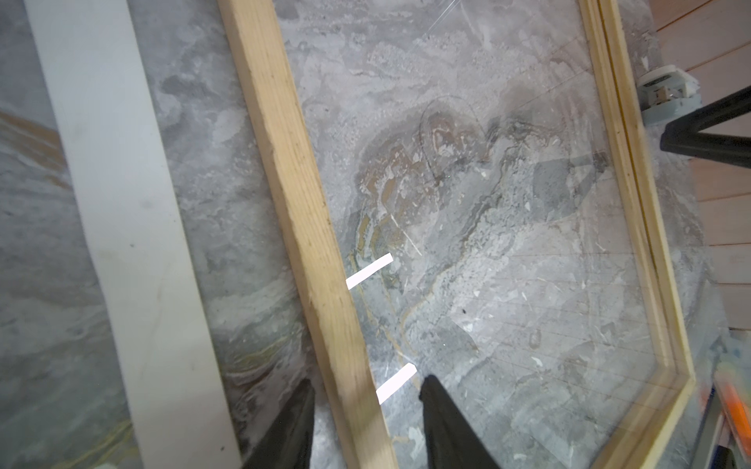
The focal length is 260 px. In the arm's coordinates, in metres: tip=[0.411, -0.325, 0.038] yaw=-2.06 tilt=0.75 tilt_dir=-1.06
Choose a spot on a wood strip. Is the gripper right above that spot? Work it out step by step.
Wood strip: pixel (84, 36)
Going straight down, the gripper lands at: (357, 388)
Offset right in the image ≈ -0.091 m
Offset up in the image ≈ 0.111 m
Image right, in the arm's axes = (cos(yaw), sin(yaw)) = (cos(-2.06), sin(-2.06)) = (-0.470, -0.883)
Image up, in the arm's axes = (-sin(yaw), cos(yaw)) = (0.883, -0.470)
Move = offset right · image right + offset up · image up = -0.091 · (-0.470, -0.883) + 0.111 · (0.883, -0.470) = (0.141, 0.028) m
New position = tip + move = (0.411, -0.325) + (0.141, 0.028) = (0.552, -0.297) m
Distance to move = √(0.141² + 0.028²) = 0.144 m
Lined up (within 0.02 m)? 0.144 ≥ 0.02, so no
